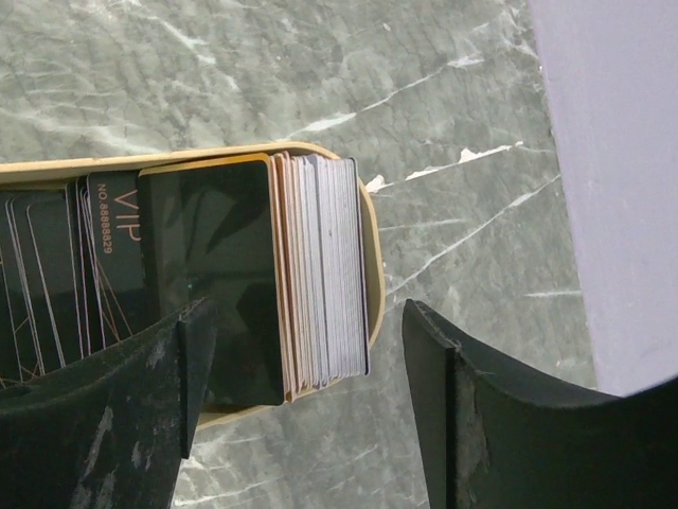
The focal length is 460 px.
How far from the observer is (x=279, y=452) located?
23.1 cm

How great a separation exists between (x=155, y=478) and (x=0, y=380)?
0.308ft

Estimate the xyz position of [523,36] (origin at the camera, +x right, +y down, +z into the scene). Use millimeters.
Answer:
(128, -151, 319)

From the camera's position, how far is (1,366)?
0.502 feet

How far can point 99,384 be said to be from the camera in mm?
80

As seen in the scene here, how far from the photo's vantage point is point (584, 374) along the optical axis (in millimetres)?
364

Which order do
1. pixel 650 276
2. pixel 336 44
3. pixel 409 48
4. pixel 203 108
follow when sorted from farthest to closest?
pixel 650 276
pixel 409 48
pixel 336 44
pixel 203 108

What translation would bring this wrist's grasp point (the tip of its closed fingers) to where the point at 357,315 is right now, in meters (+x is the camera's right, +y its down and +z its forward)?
(0.017, 0.006, 0.031)

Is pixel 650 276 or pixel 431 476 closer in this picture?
pixel 431 476

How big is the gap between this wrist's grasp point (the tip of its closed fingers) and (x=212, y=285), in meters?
0.043

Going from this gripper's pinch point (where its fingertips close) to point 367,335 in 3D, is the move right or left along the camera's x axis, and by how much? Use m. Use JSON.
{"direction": "right", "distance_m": 0.021}

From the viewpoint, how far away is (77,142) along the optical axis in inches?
7.14

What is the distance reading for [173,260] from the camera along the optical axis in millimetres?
174

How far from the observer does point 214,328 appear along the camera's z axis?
15.8 centimetres

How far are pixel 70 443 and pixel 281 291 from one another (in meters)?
0.102

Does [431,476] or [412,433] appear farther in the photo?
[412,433]

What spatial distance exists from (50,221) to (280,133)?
11.1 cm

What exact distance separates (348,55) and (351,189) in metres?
0.107

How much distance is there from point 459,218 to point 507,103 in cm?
9.1

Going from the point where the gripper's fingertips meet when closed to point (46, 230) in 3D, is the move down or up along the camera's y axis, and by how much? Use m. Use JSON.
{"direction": "up", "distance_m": 0.026}

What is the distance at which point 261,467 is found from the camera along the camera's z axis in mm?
226

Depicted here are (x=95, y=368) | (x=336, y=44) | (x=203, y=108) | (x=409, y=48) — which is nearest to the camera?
(x=95, y=368)

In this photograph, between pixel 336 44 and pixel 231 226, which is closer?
pixel 231 226

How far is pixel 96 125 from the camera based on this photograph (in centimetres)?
18.5

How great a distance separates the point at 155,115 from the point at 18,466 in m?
0.170

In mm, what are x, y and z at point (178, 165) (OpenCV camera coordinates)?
(-60, -33, 169)

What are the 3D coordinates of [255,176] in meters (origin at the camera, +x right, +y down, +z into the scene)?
(-0.029, -0.027, 0.161)
